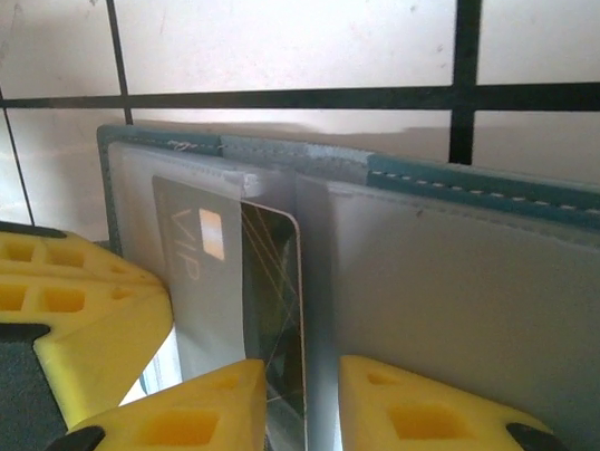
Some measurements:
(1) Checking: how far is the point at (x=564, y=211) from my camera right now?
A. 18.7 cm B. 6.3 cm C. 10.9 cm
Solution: B.
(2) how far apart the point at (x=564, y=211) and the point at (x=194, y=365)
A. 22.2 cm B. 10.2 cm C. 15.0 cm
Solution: B.
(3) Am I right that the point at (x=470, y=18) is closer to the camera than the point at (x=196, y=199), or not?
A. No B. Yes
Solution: B.
